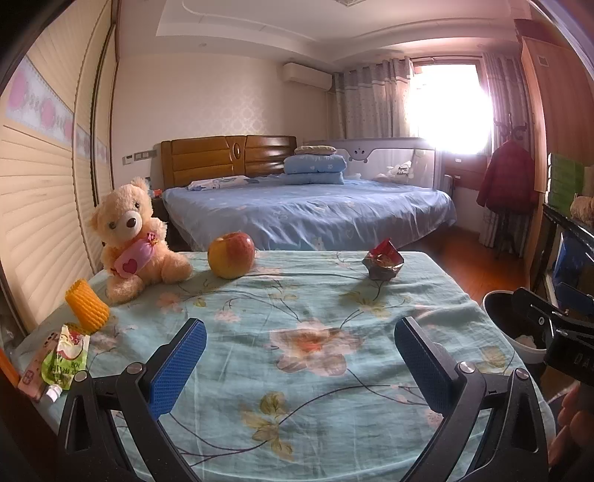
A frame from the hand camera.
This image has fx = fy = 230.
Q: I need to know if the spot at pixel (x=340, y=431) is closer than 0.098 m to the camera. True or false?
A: false
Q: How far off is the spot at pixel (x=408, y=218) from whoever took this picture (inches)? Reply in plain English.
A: The camera is separated from the spot at pixel (x=408, y=218) by 40.2 in.
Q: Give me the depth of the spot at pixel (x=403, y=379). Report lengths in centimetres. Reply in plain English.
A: The spot at pixel (x=403, y=379) lies at roughly 19.6 cm from the camera.
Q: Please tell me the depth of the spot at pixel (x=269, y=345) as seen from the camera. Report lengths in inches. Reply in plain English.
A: Along the camera's viewing axis, the spot at pixel (x=269, y=345) is 10.2 in out.
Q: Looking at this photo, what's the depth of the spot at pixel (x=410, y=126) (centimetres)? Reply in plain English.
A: The camera sees the spot at pixel (x=410, y=126) at a depth of 220.8 cm.
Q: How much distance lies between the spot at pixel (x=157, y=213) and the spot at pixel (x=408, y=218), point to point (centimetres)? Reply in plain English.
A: As the crow flies, the spot at pixel (x=157, y=213) to the spot at pixel (x=408, y=218) is 197.0 cm.
